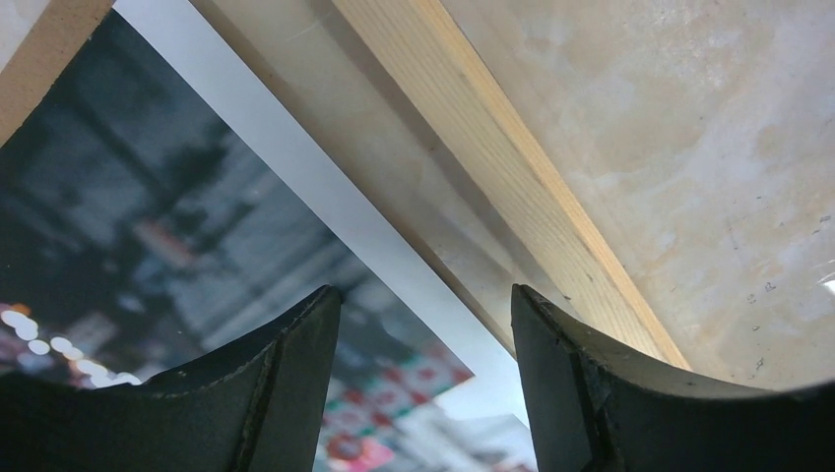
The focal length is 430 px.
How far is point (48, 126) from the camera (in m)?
0.13
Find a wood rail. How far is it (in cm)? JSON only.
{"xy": [512, 167], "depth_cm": 13.0}
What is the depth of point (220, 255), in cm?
14.8
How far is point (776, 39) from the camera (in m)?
0.12
